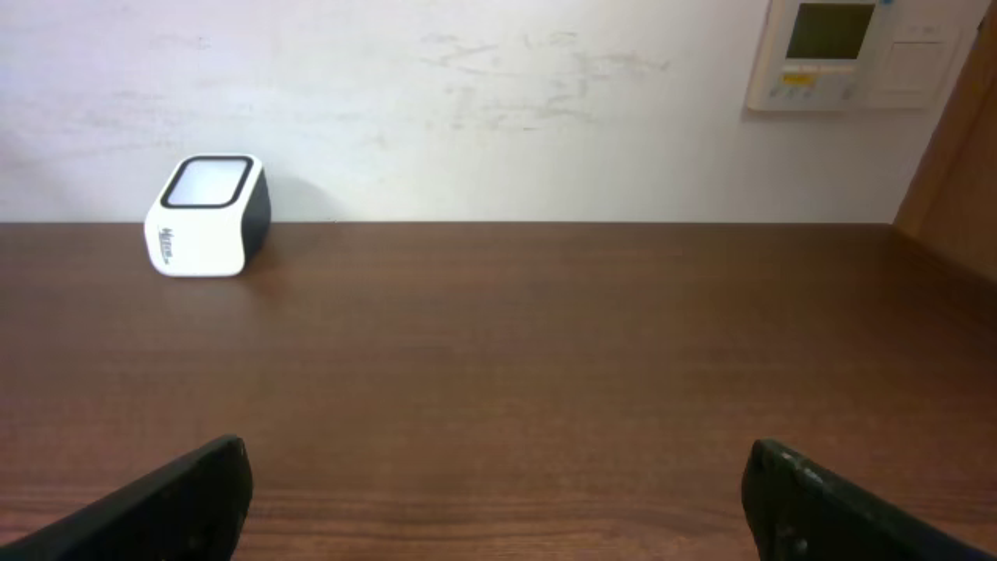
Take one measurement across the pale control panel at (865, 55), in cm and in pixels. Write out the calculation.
Physical size ~ 22.7 cm
Endpoints: (759, 55), (951, 55)
Size in the image = 951 - 759 = 192 px
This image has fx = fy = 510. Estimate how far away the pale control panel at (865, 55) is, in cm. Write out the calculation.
Depth = focal length * physical size / size in the image = 510 * 22.7 / 192 = 60.3 cm
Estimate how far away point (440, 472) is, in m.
0.300
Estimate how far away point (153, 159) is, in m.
0.582
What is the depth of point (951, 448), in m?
0.329
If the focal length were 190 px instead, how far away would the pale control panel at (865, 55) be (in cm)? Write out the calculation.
Depth = focal length * physical size / size in the image = 190 * 22.7 / 192 = 22.5 cm
